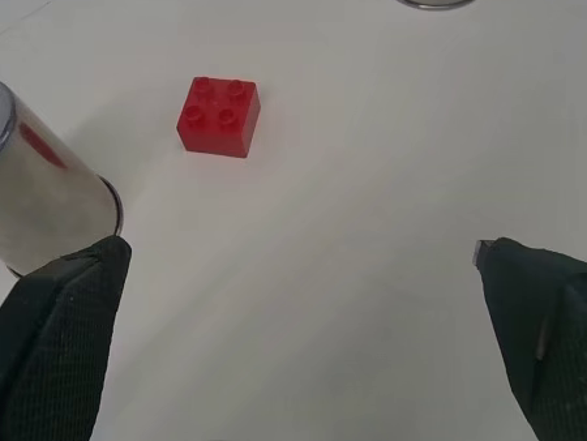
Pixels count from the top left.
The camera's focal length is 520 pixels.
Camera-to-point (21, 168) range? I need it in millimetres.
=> About 173 millimeters from the camera.
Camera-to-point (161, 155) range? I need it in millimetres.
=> About 245 millimeters from the camera.
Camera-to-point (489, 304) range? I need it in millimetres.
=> About 98 millimeters from the camera.
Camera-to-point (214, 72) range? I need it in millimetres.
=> About 263 millimeters from the camera.
